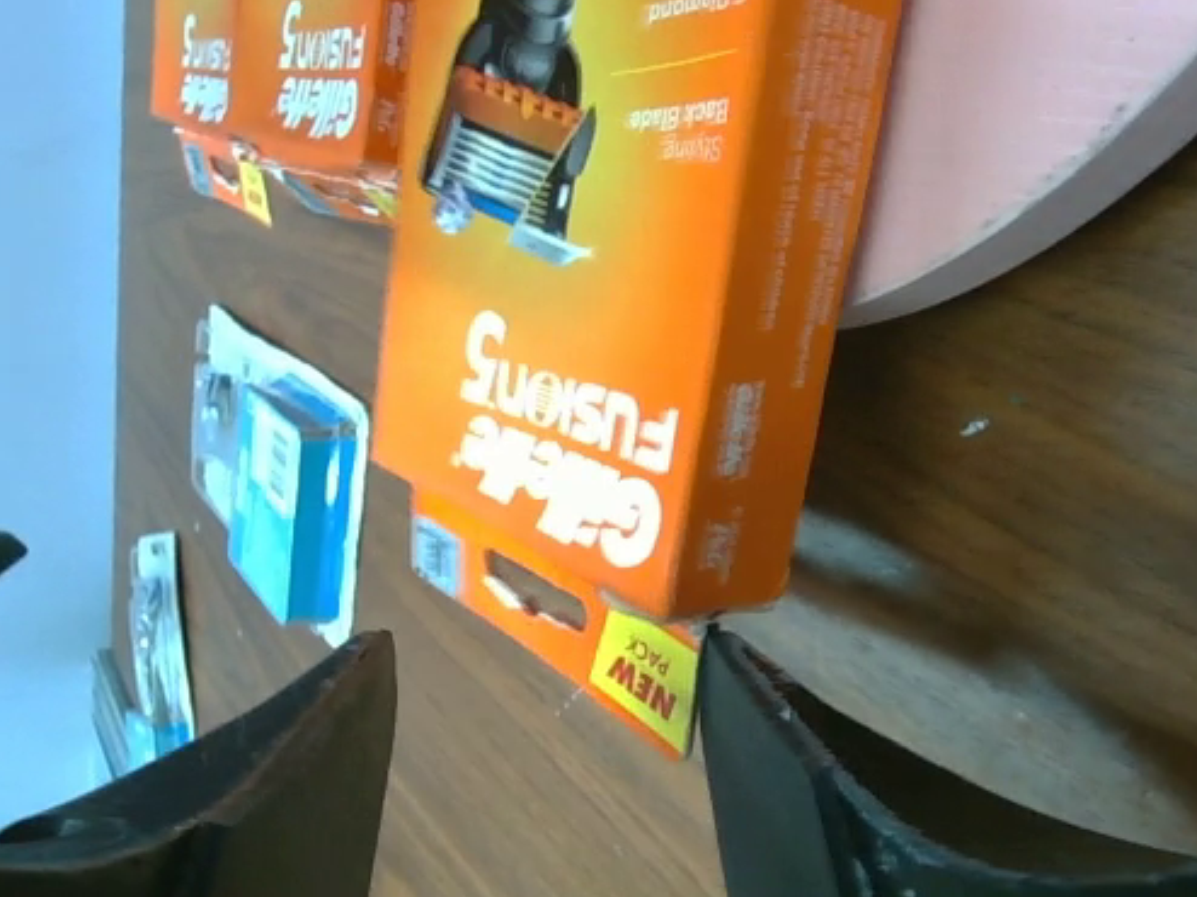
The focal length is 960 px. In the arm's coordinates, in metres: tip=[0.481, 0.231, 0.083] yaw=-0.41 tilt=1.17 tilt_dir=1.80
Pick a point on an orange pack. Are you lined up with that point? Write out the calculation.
Orange pack: at (643, 117)
Going straight down, the gripper lands at: (630, 638)
Offset right in the image ≈ 0.015 m
Offset up in the image ≈ 0.079 m
Image right, in the arm's axes = (cos(yaw), sin(yaw)) = (cos(-0.41), sin(-0.41)) = (0.917, -0.399)
Image up, in the arm's axes = (-sin(yaw), cos(yaw)) = (0.399, 0.917)
Move = offset right × image right + offset up × image up = 0.015 × (0.917, -0.399) + 0.079 × (0.399, 0.917) = (0.045, 0.066) m
Goal = tip + move = (0.481, 0.231) + (0.045, 0.066) = (0.526, 0.297) m
Length of the move = √(0.045² + 0.066²) = 0.080 m
Lined up (within 0.02 m)? 0.080 ≥ 0.02, so no
